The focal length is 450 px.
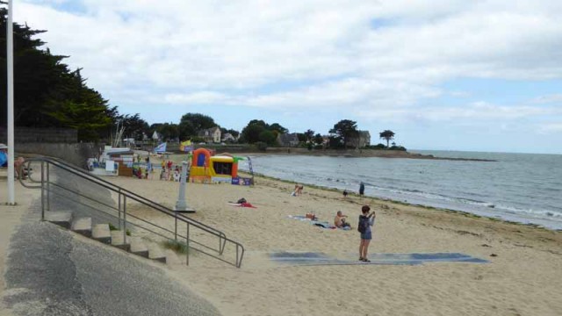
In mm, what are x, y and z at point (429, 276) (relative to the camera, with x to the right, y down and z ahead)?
(3142, 2493, 9398)

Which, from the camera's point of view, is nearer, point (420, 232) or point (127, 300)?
point (127, 300)

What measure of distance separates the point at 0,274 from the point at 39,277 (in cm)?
38

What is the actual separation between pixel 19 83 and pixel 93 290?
24.9 m

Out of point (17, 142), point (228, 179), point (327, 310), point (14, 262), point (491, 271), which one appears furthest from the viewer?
point (228, 179)

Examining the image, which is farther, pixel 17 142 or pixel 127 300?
pixel 17 142

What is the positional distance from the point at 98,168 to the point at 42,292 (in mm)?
25465

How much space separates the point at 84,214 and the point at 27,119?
80.2 ft

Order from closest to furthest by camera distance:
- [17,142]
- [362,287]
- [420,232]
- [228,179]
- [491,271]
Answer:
[362,287], [491,271], [420,232], [17,142], [228,179]

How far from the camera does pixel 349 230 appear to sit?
572 inches

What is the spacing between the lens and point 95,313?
13.5 ft

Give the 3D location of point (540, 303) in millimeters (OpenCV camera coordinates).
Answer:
(4785, 2680, 8211)

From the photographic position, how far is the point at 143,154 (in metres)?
69.4

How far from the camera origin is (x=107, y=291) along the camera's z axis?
4859 millimetres

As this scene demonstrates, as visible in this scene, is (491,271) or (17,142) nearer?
(491,271)

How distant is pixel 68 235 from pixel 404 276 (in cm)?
640

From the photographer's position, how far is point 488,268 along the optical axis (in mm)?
10609

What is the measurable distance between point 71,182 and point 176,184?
11.0m

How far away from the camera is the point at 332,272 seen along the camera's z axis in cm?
905

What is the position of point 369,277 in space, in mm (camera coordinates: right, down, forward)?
(1762, 2393, 8891)

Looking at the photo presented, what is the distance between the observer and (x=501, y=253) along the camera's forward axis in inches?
515

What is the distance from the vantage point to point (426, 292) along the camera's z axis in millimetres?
8180

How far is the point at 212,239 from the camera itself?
11070 millimetres
